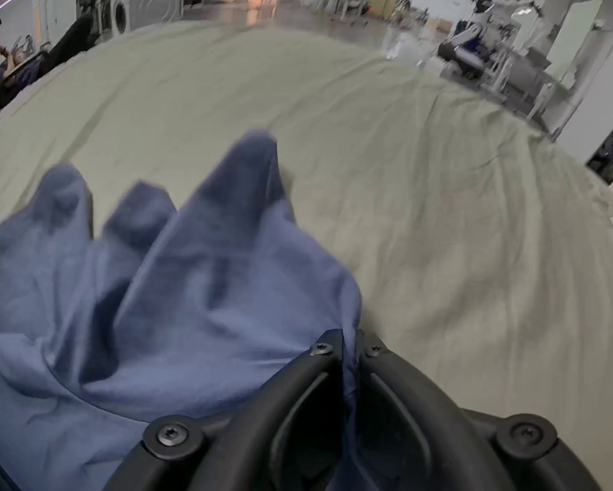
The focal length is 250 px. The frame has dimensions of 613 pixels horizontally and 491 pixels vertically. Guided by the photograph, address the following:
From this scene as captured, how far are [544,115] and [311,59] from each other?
12.843 ft

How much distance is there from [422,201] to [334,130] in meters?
0.114

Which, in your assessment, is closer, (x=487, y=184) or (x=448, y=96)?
(x=487, y=184)

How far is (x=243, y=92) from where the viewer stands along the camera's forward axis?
26.3 cm

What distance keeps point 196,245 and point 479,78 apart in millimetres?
3848

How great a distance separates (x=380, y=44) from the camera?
2710 mm

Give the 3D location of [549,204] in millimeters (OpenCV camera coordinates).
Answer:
(327, -51, 223)

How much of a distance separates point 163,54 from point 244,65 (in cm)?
22.9

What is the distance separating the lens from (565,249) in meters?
0.180

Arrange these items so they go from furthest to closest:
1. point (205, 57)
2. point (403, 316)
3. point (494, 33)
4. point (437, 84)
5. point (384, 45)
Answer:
point (384, 45) → point (494, 33) → point (437, 84) → point (205, 57) → point (403, 316)

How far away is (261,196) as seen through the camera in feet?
0.536

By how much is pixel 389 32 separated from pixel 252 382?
555.8 centimetres

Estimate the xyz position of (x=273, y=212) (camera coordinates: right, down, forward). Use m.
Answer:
(-0.022, -0.021, 0.162)

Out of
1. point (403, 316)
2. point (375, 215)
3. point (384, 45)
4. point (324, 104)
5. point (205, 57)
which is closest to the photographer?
point (403, 316)

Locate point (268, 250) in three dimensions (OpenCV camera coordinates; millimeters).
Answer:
(-23, 3, 149)

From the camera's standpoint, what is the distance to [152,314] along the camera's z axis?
118mm

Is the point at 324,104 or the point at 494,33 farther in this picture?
the point at 494,33

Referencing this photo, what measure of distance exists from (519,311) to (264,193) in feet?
0.697

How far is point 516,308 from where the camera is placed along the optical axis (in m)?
0.142

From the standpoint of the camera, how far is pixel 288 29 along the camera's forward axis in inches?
20.44

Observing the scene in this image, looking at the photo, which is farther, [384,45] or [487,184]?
[384,45]

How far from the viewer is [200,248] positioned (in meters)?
0.137

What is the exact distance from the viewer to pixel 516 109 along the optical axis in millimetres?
2174
